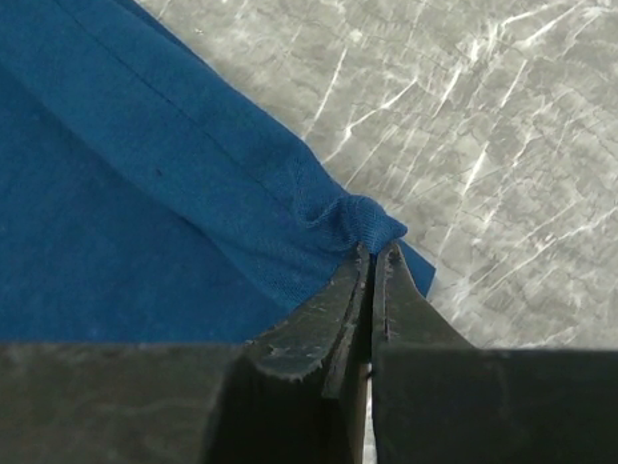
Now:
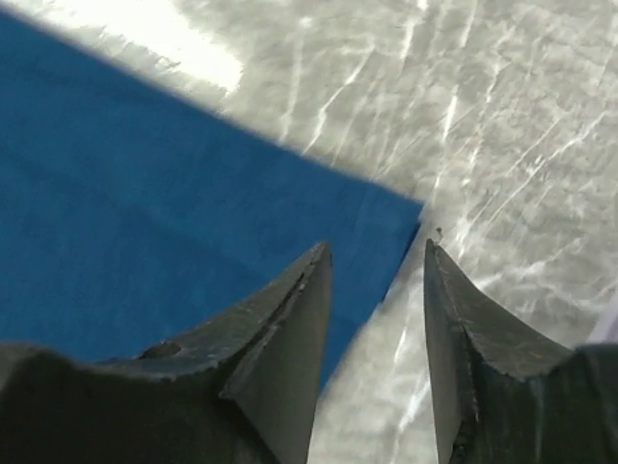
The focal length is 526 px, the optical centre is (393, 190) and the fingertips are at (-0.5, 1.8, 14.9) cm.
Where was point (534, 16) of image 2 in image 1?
[571, 99]
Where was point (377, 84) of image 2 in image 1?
[411, 118]
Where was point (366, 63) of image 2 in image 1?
[406, 94]
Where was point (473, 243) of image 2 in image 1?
[469, 308]
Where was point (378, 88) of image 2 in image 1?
[412, 122]
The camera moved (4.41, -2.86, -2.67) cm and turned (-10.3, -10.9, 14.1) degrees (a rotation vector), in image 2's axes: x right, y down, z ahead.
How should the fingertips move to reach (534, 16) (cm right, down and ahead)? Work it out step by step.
Same point in image 1: (571, 99)
Lens distortion: small
Corrected for the turn = (571, 99) rotated by (10.3, 10.9, -14.1) degrees = (660, -76)
Disparity in x = 660 − 534 = 126 px
Pixels from centre = 660 − 393 = 267 px
Depth = (focal length × move right − pixels from centre × move ahead) / disparity = (526 × 4.41 − 267 × (-2.67)) / 126 = (2319.66 − (-712.89)) / 126 = 3032.55 / 126 = 24.1 cm
Right of the camera = (x − centre x) × depth / focal length = (534 − 393) × 24.1 / 526 = 6.5 cm
Down from the camera = (y − centre y) × depth / focal length = (16 − 190) × 24.1 / 526 = -8.0 cm
Offset = (right, down, depth) − fingertips = (6.5, -8.0, 24.1) − (-0.5, 1.8, 14.9) = (7.0, -9.8, 9.2) cm
Is that point where the fingertips would close? no
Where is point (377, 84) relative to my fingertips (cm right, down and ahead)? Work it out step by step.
Same point in image 1: (411, 118)
Lens distortion: small
Corrected for the turn = (411, 118) rotated by (10.3, 10.9, -14.1) degrees = (484, 1)
Disparity in x = 484 − 377 = 107 px
Pixels from centre = 484 − 393 = 91 px
Depth = (focal length × move right − pixels from centre × move ahead) / disparity = (526 × 4.41 − 91 × (-2.67)) / 107 = (2319.66 − (-242.97)) / 107 = 2562.63 / 107 = 23.9 cm
Right of the camera = (x − centre x) × depth / focal length = (377 − 393) × 23.9 / 526 = -0.7 cm
Down from the camera = (y − centre y) × depth / focal length = (84 − 190) × 23.9 / 526 = -4.8 cm
Offset = (right, down, depth) − fingertips = (-0.7, -4.8, 23.9) − (-0.5, 1.8, 14.9) = (-0.2, -6.6, 9.0) cm
Is that point where the fingertips would close? no
